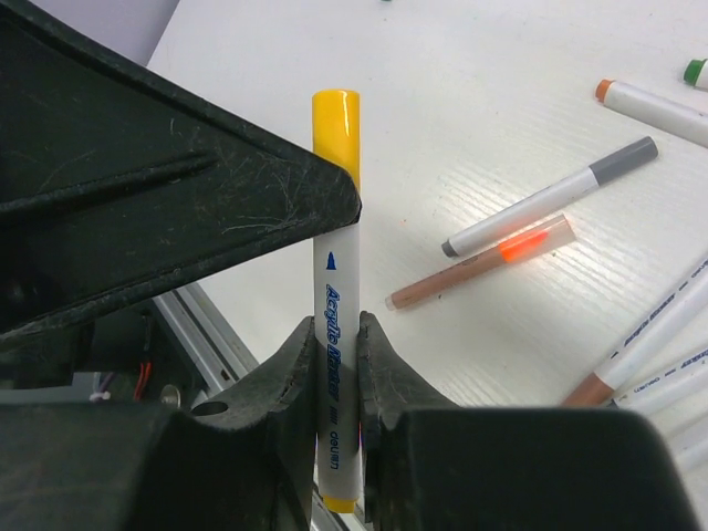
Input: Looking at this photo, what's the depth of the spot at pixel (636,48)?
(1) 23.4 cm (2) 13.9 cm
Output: 1
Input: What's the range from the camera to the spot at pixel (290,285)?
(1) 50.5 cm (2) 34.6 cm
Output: 2
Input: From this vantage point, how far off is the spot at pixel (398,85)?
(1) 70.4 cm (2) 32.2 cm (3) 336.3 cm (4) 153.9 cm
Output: 2
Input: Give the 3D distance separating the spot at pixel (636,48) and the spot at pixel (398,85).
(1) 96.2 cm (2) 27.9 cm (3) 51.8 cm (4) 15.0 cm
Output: 4
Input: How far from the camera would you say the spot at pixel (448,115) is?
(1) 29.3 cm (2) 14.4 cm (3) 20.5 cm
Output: 1
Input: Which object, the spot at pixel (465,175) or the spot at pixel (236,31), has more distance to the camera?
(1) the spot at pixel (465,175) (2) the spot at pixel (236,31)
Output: 2
